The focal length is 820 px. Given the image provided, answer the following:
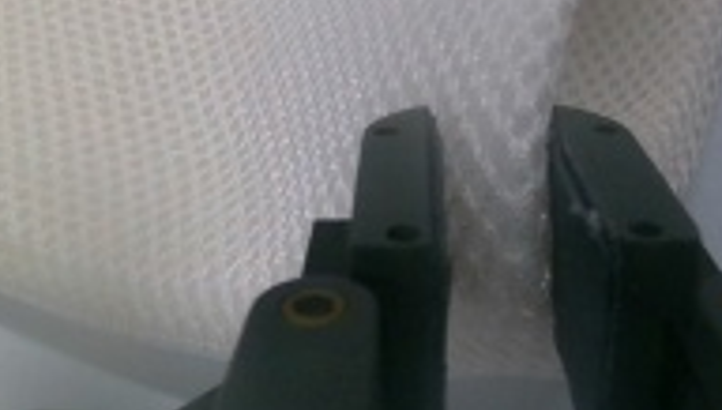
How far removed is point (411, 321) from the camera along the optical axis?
0.08 m

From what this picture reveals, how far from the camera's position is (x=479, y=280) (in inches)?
4.03

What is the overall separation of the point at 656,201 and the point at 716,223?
81 millimetres

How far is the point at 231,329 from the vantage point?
136mm

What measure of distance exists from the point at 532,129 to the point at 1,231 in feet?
0.35

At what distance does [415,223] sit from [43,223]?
0.320 feet

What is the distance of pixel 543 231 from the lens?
0.10 m

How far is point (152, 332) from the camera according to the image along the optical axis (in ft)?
0.49

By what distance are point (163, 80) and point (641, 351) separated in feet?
0.41

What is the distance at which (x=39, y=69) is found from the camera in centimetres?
17.7

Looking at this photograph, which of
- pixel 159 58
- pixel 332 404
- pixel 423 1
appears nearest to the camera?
pixel 332 404

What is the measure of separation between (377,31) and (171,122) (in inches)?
1.86

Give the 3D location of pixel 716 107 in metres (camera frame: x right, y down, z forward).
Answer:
(0.073, -0.020, 0.161)

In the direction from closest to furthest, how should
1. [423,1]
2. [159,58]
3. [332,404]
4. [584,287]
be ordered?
[332,404] < [584,287] < [423,1] < [159,58]

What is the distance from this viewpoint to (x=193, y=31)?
178 millimetres

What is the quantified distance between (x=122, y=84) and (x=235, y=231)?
50mm

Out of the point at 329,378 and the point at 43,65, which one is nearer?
the point at 329,378

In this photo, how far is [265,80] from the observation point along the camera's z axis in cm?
16.5

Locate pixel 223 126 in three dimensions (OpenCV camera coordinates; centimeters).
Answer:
(-2.7, -1.6, 16.3)

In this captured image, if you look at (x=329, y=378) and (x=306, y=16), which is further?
(x=306, y=16)

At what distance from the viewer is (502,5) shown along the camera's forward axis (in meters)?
0.12

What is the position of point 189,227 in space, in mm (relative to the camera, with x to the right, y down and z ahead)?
(-30, 4, 148)

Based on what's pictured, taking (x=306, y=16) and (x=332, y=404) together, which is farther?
(x=306, y=16)
